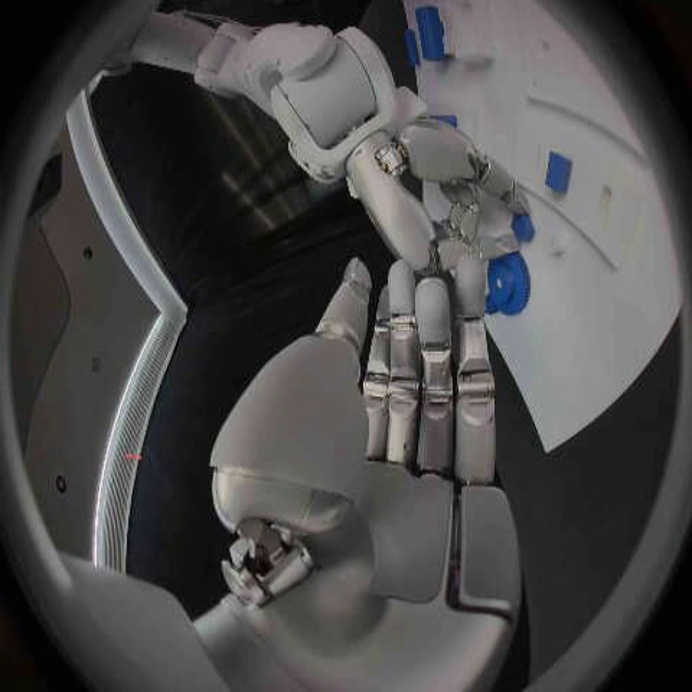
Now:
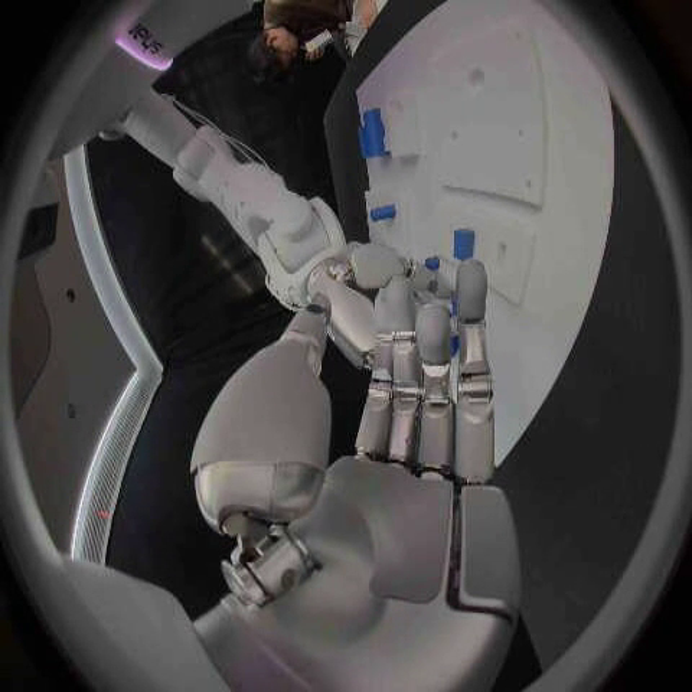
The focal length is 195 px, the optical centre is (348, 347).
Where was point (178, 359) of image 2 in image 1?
[202, 299]
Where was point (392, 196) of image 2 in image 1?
[453, 107]
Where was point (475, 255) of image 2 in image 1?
[569, 192]
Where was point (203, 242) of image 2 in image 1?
[224, 180]
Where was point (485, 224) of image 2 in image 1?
[586, 157]
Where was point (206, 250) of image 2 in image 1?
[227, 186]
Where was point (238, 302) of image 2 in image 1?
[264, 235]
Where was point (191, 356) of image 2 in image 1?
[217, 294]
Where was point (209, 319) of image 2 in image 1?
[234, 255]
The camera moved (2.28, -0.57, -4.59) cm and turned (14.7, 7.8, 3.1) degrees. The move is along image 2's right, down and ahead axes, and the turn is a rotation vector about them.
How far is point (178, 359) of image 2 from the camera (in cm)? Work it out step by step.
In image 1: (202, 299)
Lens distortion: too large to triangulate
Depth ≈ 133.6 cm
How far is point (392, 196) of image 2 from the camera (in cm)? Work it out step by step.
In image 1: (453, 107)
Lens distortion: too large to triangulate
Depth ≈ 26.7 cm
